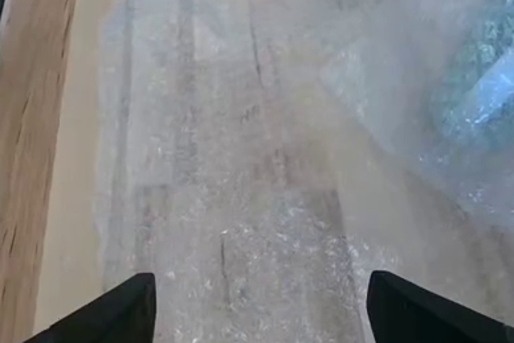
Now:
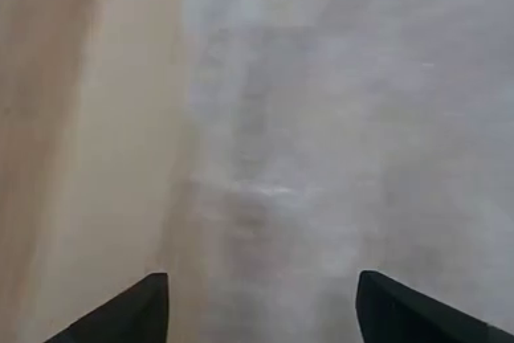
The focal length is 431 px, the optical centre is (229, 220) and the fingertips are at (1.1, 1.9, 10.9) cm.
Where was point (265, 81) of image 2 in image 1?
[148, 217]
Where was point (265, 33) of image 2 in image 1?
[145, 190]
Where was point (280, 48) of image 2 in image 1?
[153, 197]
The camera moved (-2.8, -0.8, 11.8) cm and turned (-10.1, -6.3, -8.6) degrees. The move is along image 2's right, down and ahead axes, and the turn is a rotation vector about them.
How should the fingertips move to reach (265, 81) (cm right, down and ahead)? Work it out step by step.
In image 1: (148, 217)
Lens distortion: small
Corrected for the turn = (148, 217) rotated by (10.1, 6.3, 8.6) degrees = (202, 132)
Shift in x = 202 - 265 = -63 px
Pixels from centre = 202 - 229 = -27 px
Depth = (focal length * move right - pixels from centre * move ahead) / shift = (431 * (-2.8) - (-27) * 11.8) / (-63) = (-1206.8 - (-318.6)) / (-63) = -888.2 / (-63) = 14.1 cm
Right of the camera = (x - centre x) * depth / focal length = (265 - 229) * 14.1 / 431 = 1.2 cm
Down from the camera = (y - centre y) * depth / focal length = (81 - 220) * 14.1 / 431 = -4.5 cm
Offset = (right, down, depth) - fingertips = (1.2, -4.5, 14.1) - (1.1, 1.9, 10.9) = (0.1, -6.4, 3.2) cm
Between the fingers? no
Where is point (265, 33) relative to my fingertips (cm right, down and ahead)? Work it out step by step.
In image 1: (145, 190)
Lens distortion: small
Corrected for the turn = (145, 190) rotated by (10.1, 6.3, 8.6) degrees = (203, 104)
Shift in y = 104 - 33 = 71 px
Pixels from centre = 104 - 220 = -116 px
Depth = (focal length * move down - pixels from centre * move ahead) / shift = (431 * (-0.8) - (-116) * 11.8) / 71 = (-344.8 - (-1368.8)) / 71 = 1024 / 71 = 14.4 cm
Right of the camera = (x - centre x) * depth / focal length = (265 - 229) * 14.4 / 431 = 1.2 cm
Down from the camera = (y - centre y) * depth / focal length = (33 - 220) * 14.4 / 431 = -6.2 cm
Offset = (right, down, depth) - fingertips = (1.2, -6.2, 14.4) - (1.1, 1.9, 10.9) = (0.1, -8.1, 3.5) cm
Between the fingers? no
